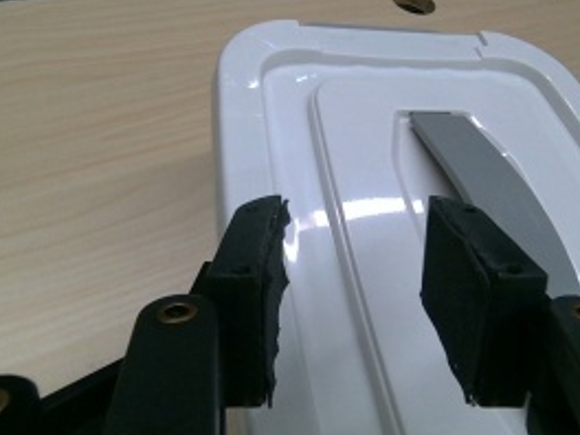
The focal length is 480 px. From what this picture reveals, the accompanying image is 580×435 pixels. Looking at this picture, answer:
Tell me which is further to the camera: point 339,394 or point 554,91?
point 554,91

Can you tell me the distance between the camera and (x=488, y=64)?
21.8 cm

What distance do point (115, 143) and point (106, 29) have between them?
0.426ft

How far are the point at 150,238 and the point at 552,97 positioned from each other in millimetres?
230

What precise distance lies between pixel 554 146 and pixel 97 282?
0.241m

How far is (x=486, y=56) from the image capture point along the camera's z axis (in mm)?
217

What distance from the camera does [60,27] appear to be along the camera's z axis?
0.392 metres

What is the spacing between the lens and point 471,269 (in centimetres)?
7.9

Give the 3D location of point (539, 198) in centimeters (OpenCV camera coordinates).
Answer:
(9.6, -0.7, 17.9)

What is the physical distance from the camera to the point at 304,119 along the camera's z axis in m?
0.185

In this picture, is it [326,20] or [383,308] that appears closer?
[383,308]

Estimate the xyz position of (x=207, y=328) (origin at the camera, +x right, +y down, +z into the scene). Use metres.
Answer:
(-0.011, 0.016, 0.068)

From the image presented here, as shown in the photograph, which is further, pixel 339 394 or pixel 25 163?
pixel 25 163

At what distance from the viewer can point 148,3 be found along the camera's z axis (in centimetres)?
42.9

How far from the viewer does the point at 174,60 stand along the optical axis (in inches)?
15.29

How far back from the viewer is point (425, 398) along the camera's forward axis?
11.5cm

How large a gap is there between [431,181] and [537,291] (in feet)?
0.359

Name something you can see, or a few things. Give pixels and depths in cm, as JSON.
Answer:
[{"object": "lid", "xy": [512, 93], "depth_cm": 21.4}]
